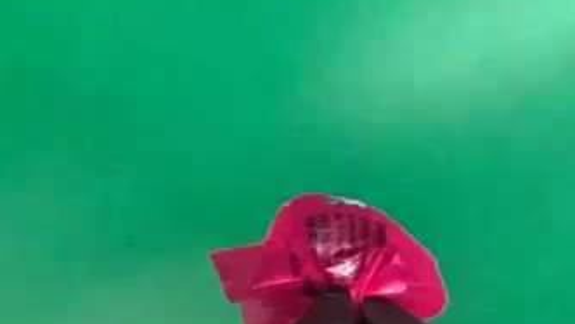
Prompt: Any idea how far point x=352, y=167 is from the small red-wrapped candy at x=338, y=248 (mm)? Answer in JSON.
Response: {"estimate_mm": 48}

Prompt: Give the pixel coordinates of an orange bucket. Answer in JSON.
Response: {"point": null}

Prompt: Can the camera see the red wrapper right now? Answer in JSON.
Response: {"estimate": true}

Prompt: what is distance of point x=515, y=246 to the camera
Answer in mm. Answer in JSON.
Response: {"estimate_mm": 158}

Prompt: What is the depth value of point x=59, y=18 (mm)? Answer in JSON.
Response: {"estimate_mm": 144}

